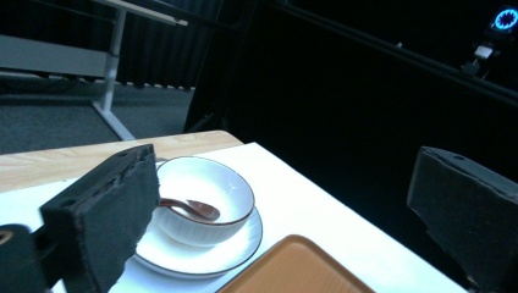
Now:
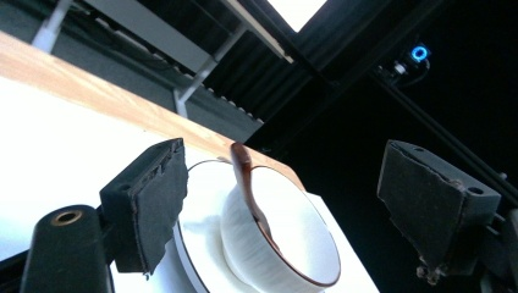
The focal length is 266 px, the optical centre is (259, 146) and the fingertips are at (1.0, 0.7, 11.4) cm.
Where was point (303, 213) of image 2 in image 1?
[218, 177]
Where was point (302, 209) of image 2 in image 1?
[218, 173]
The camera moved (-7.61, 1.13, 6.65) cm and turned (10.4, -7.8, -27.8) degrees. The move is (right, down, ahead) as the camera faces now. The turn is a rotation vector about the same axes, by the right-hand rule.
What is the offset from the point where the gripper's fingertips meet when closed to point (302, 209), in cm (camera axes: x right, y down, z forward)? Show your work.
In image 1: (218, 173)
Lens distortion: small
With the camera's turn undone = (218, 173) rotated by (-10.4, 7.8, 27.8) degrees = (233, 206)
Disparity in x = 233 - 302 = -69 px
Pixels from centre = 233 - 259 = -26 px
Depth = (focal length × move right - pixels from centre × move ahead) / disparity = (266 × (-7.61) - (-26) × 6.65) / (-69) = (-2024.26 - (-172.9)) / (-69) = -1851.36 / (-69) = 26.8 cm
Right of the camera = (x - centre x) × depth / focal length = (302 - 259) × 26.8 / 266 = 4.3 cm
Down from the camera = (y - centre y) × depth / focal length = (209 - 146) × 26.8 / 266 = 6.3 cm
Offset = (right, down, depth) - fingertips = (4.3, 6.3, 26.8) - (1.0, 0.7, 11.4) = (3.3, 5.6, 15.4) cm
Between the fingers? no
